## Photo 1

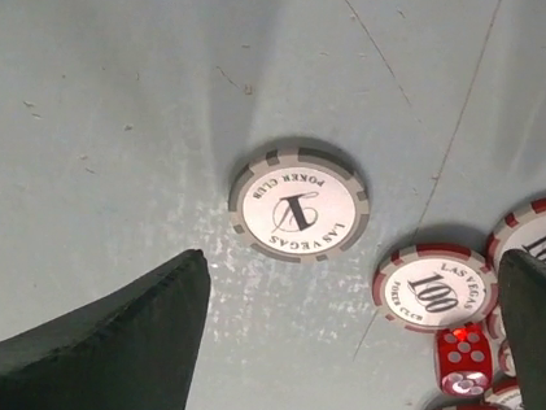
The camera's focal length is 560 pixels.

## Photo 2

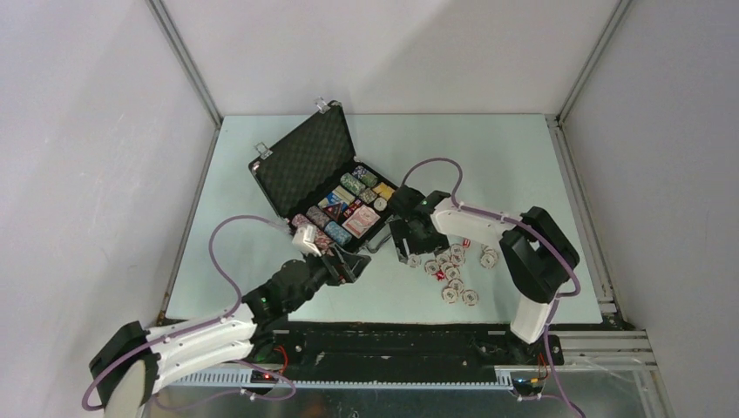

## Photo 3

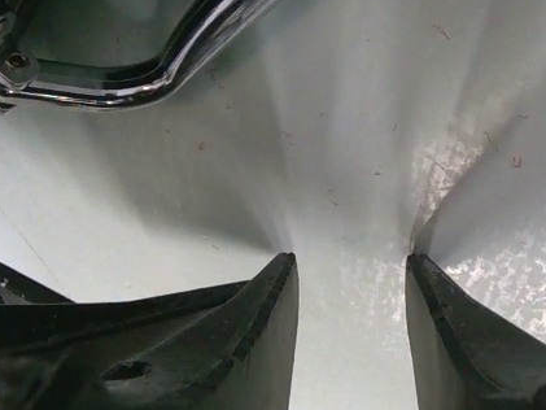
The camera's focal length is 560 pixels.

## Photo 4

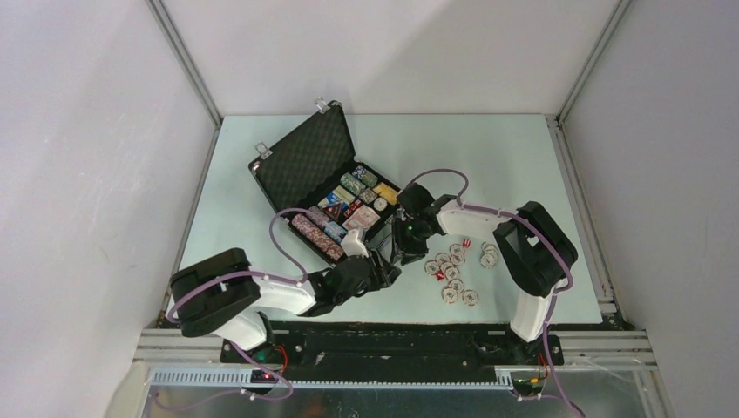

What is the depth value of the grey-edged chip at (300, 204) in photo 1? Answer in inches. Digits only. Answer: 6.3
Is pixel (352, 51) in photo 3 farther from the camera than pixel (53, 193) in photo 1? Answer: nope
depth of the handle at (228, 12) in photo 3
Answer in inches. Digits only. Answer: 4.4
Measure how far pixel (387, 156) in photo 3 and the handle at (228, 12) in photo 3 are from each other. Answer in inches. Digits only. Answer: 1.8
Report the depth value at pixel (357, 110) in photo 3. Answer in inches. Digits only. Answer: 4.8
